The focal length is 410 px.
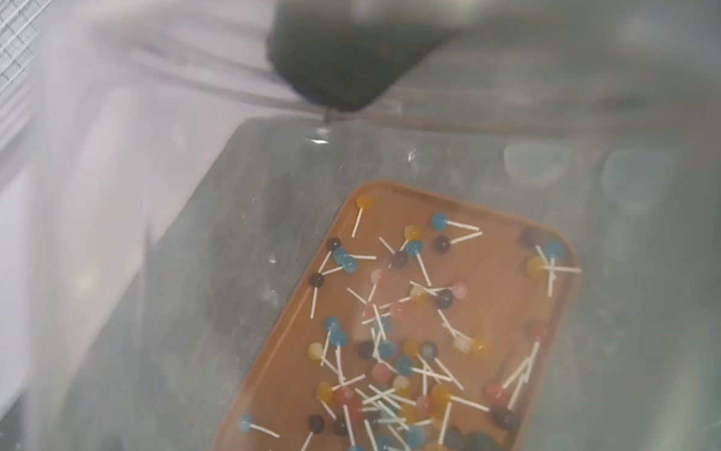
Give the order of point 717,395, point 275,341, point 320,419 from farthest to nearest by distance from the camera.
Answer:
point 275,341
point 320,419
point 717,395

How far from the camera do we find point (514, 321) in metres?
0.349

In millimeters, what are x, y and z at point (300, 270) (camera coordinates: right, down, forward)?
(-65, 44, 425)

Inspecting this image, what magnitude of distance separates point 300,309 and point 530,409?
0.672 feet

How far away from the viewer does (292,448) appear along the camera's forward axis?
1.145 ft

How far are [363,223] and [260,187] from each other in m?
0.128

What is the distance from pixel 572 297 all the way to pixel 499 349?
6.6cm

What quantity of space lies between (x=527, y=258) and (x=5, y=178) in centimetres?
55.0

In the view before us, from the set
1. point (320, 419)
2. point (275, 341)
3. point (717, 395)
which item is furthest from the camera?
point (275, 341)

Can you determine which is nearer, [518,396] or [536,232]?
[518,396]

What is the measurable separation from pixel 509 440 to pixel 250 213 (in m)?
0.309

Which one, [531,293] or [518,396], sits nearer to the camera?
[518,396]

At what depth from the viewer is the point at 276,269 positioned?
432 mm

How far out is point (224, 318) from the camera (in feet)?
1.364

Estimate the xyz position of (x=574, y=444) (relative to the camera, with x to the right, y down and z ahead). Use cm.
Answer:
(13.6, 13.5, 30.2)

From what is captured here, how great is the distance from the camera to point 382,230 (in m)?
0.414

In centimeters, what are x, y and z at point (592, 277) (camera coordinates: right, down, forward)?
(17.1, 3.7, 35.5)

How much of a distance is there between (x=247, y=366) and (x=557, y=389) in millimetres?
259

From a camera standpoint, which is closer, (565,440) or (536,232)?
(565,440)

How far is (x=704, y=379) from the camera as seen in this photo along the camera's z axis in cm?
30.3

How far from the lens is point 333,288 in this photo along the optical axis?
0.408 m

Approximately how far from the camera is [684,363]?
31.0cm

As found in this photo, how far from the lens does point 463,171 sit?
420 millimetres
